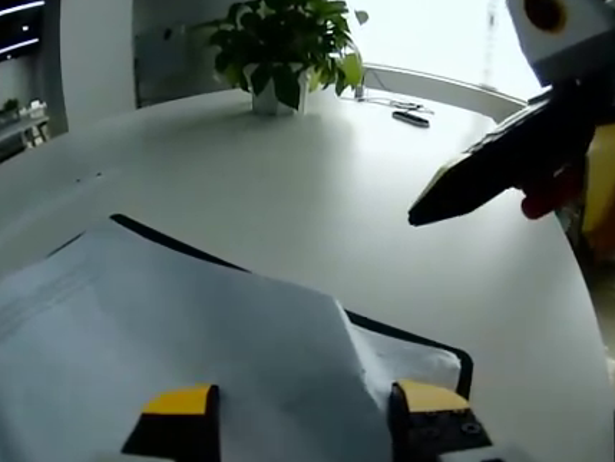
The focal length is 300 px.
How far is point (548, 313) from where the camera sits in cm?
16.9

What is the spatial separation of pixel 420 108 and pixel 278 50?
0.686 meters

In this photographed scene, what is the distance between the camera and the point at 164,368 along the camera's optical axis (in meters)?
0.120

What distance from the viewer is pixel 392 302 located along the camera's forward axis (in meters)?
0.180

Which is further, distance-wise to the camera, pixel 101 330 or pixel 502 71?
pixel 502 71

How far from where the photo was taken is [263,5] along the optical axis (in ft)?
1.754

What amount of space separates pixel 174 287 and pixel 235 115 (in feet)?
1.932

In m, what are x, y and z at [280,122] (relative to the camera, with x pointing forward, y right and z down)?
(0.600, -0.056, -0.226)

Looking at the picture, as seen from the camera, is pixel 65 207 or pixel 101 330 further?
pixel 65 207

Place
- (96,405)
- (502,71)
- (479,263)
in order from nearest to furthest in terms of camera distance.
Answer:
(96,405)
(479,263)
(502,71)

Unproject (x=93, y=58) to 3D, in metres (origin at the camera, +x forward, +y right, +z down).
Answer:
(1.744, -1.765, -1.482)

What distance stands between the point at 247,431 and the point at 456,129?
85.0 cm

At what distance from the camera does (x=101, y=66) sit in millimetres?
1847

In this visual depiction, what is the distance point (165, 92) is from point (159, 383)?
3.371 m

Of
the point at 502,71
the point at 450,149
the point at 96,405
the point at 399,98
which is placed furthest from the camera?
the point at 502,71

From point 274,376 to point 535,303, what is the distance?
19.8cm

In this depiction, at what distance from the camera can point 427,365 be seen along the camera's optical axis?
0.128 m

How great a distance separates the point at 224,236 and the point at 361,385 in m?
0.161

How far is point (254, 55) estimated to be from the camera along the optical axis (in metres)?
0.564

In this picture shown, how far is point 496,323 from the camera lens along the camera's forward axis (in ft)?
0.536

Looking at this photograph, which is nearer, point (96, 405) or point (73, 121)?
point (96, 405)

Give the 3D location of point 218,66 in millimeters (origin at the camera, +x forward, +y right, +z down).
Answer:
(640, -214, -404)

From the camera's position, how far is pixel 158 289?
0.549 feet
